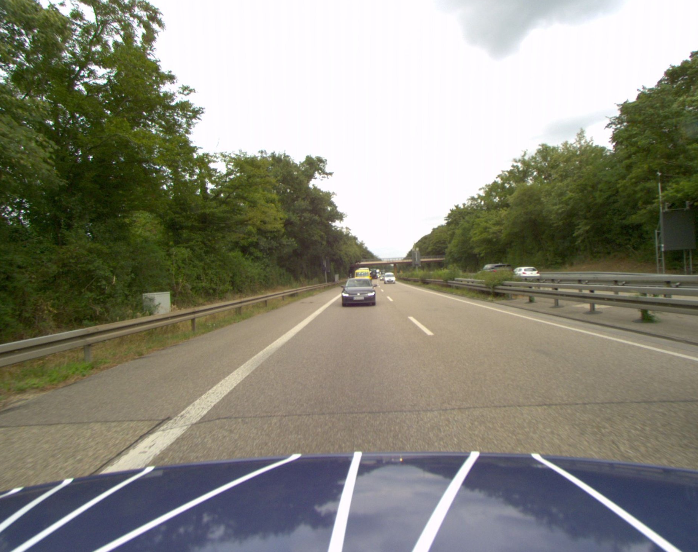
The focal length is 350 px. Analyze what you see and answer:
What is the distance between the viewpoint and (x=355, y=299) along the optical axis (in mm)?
16952

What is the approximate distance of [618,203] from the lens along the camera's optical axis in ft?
106

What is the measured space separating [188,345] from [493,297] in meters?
13.3

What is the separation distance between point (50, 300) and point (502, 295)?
16.5 metres

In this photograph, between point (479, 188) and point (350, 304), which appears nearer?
point (350, 304)

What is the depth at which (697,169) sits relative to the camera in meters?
24.7

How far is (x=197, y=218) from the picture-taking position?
827 inches

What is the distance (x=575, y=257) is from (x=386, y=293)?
32.3 m

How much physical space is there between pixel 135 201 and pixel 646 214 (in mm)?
33183

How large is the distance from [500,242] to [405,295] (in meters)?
50.7

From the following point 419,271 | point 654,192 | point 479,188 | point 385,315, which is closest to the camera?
point 385,315

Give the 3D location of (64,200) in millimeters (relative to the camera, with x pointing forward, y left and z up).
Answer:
(11190, 8920, 2342)

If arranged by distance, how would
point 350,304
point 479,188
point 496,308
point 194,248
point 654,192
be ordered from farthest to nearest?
point 479,188, point 654,192, point 194,248, point 350,304, point 496,308

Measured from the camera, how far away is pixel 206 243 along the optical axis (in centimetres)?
1999

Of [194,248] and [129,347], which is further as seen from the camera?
[194,248]

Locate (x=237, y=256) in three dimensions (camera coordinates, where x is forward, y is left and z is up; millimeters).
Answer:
(28726, 9097, 1552)

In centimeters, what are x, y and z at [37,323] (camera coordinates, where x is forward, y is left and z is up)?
(864, 754, -115)

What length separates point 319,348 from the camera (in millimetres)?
7953

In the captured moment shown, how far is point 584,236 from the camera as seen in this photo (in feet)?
135

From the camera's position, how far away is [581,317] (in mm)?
9537

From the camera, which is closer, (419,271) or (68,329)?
(68,329)

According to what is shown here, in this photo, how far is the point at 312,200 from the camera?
3793 centimetres

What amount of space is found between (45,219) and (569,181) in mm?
47219
